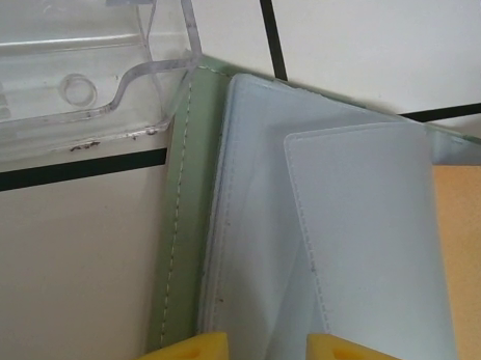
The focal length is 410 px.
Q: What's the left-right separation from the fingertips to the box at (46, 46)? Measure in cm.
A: 5.0 left
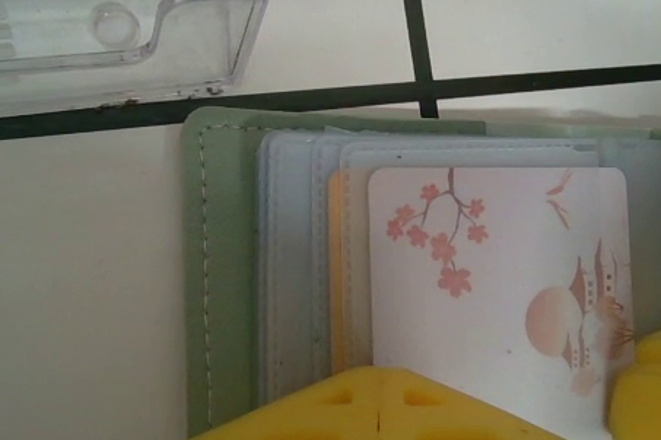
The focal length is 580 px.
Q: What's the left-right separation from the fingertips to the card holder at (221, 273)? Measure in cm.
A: 2.6 left
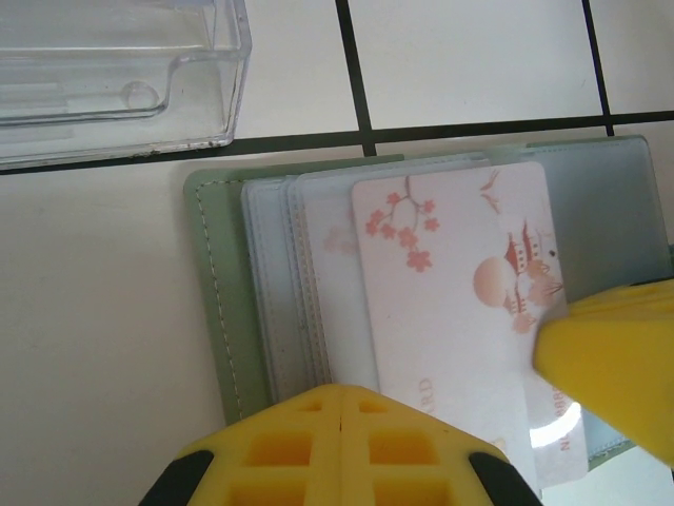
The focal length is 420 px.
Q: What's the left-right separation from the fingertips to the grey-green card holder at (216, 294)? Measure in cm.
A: 2.9 left
